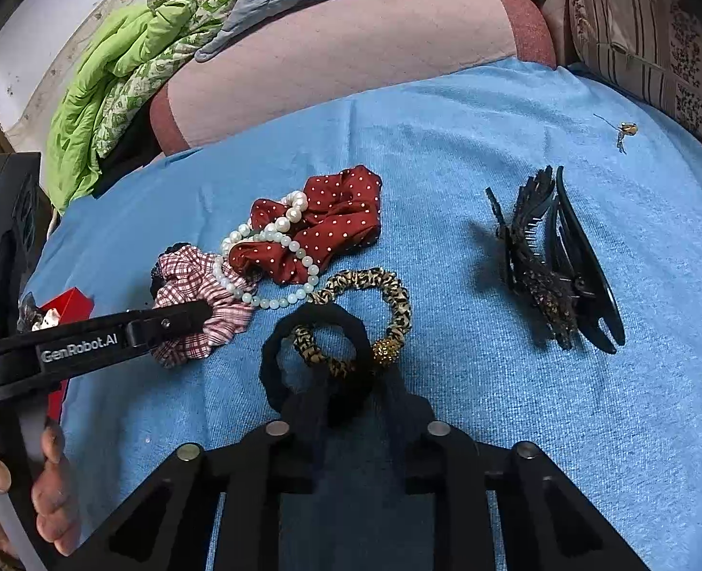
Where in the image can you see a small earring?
(626,129)

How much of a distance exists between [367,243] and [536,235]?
100mm

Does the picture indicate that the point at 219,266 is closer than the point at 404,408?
No

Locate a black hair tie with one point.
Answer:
[272,367]

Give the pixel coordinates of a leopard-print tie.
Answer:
(398, 295)

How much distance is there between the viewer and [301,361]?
0.140m

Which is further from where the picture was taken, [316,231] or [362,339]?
[316,231]

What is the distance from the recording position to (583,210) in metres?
0.135

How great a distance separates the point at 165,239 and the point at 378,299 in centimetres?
24.4

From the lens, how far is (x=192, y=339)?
0.151 meters

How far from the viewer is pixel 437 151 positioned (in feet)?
0.691

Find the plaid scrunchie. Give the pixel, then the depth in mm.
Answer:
(190, 272), 163 mm

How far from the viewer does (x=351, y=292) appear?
0.158 meters

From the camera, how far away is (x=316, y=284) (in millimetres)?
165

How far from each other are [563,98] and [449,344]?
0.337 metres

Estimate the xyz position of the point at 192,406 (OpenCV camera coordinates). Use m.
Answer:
(-0.090, 0.068, 0.139)

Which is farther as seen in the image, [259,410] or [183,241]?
[183,241]

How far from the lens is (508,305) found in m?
0.127

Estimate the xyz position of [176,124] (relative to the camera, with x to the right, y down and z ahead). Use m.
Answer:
(-0.335, -0.312, 0.432)

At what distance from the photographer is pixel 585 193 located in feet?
0.471

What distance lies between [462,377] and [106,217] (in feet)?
2.014
